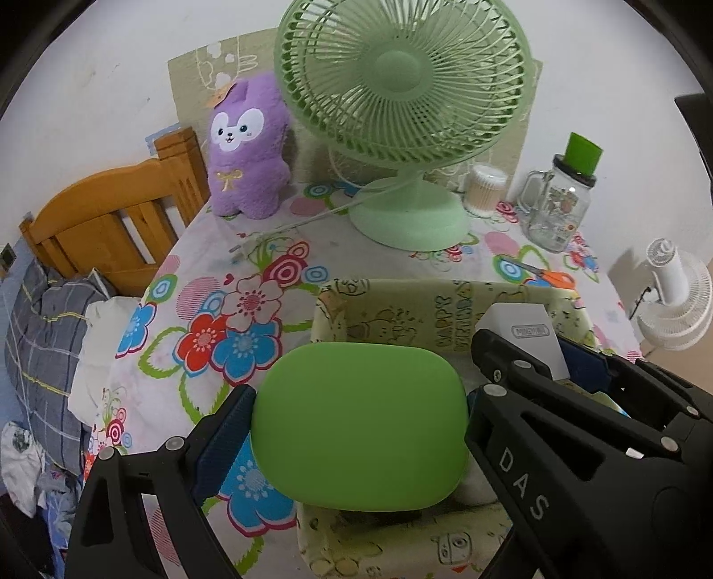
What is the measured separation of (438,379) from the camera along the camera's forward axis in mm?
110

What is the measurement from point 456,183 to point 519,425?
45.5 cm

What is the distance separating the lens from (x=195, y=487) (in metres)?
0.056

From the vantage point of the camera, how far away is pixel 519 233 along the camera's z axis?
365 mm

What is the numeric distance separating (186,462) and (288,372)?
5.8cm

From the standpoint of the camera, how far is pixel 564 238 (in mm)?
311

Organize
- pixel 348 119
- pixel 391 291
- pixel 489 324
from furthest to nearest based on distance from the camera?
pixel 348 119, pixel 391 291, pixel 489 324

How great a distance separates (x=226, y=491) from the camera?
0.539 ft

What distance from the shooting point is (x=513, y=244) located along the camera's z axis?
34.5cm

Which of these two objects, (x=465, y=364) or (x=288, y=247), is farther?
(x=288, y=247)

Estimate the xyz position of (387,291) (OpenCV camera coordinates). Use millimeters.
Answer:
(17, -12, 163)

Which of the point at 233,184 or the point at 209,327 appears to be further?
the point at 233,184

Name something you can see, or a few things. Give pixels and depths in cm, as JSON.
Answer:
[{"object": "flat green rounded case", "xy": [359, 423], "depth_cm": 9.9}, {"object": "yellow cartoon-print storage box", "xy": [401, 307], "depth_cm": 17.4}]

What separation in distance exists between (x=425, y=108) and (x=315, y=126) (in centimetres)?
10.6

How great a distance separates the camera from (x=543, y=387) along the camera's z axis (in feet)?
0.223

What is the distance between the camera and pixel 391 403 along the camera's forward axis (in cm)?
10.4

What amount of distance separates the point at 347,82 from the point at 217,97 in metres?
0.275

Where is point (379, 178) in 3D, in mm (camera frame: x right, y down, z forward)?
(34, -222, 421)
